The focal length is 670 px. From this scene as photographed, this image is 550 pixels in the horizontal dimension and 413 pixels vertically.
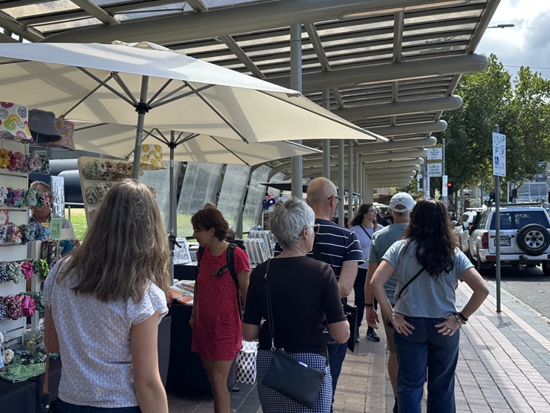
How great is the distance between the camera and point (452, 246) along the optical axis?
471 centimetres

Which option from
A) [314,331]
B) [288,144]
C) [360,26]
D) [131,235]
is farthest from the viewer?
[360,26]

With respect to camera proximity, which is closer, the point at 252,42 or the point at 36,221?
the point at 36,221

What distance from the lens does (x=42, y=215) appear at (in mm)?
4793

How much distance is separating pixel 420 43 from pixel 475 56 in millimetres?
1563

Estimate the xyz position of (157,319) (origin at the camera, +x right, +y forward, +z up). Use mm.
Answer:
(-415, 2339, -399)

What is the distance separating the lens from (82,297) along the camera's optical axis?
2.34 metres

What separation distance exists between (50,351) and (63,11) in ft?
19.5

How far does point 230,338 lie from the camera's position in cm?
483

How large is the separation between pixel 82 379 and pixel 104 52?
2140 mm

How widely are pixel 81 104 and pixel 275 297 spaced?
11.4 feet

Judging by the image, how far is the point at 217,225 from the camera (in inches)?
187

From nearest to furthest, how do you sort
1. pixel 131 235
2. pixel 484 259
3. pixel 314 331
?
pixel 131 235, pixel 314 331, pixel 484 259

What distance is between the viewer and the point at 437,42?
1128 cm

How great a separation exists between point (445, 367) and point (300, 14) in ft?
15.6

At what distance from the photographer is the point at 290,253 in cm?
341

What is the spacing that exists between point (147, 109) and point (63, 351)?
117 inches

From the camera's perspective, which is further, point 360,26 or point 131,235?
point 360,26

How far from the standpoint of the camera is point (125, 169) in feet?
18.5

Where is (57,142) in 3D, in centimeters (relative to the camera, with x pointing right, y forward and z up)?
(-160, 485, 47)

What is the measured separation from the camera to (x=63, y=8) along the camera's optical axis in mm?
7601

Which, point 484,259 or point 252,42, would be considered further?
point 484,259

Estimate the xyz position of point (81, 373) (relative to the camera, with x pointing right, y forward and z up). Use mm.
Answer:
(-687, 2306, -590)
